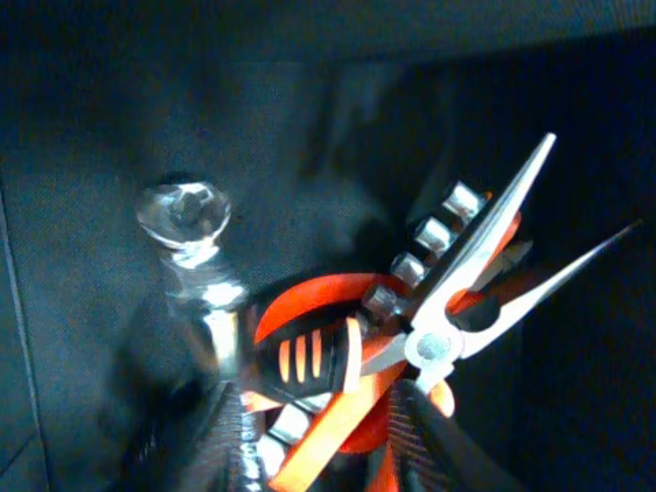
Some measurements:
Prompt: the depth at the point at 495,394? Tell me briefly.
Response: The point at 495,394 has a depth from the camera of 6.9 in.

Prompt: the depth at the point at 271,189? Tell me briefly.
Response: The point at 271,189 has a depth from the camera of 5.7 in.

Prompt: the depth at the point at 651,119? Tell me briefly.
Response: The point at 651,119 has a depth from the camera of 4.4 in.

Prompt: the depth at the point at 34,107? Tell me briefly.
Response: The point at 34,107 has a depth from the camera of 5.0 in.

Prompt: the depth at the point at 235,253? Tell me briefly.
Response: The point at 235,253 has a depth from the camera of 5.8 in.

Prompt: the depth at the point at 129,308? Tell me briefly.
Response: The point at 129,308 has a depth from the camera of 5.6 in.

